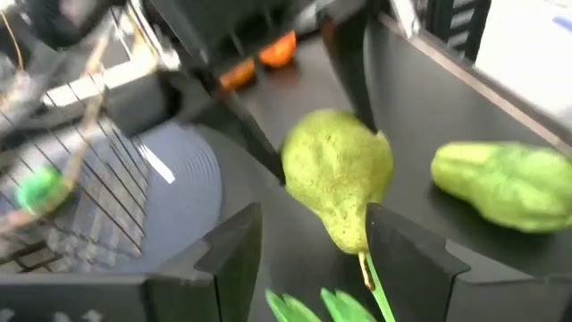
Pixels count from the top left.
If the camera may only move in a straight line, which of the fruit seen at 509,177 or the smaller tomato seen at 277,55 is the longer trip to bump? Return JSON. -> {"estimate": "the smaller tomato"}
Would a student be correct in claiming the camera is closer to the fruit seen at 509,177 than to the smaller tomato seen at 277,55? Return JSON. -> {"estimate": "yes"}
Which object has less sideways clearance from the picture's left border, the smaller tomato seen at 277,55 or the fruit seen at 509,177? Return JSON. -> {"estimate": "the smaller tomato"}
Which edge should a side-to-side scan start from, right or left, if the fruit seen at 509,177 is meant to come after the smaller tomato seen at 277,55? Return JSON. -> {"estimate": "left"}
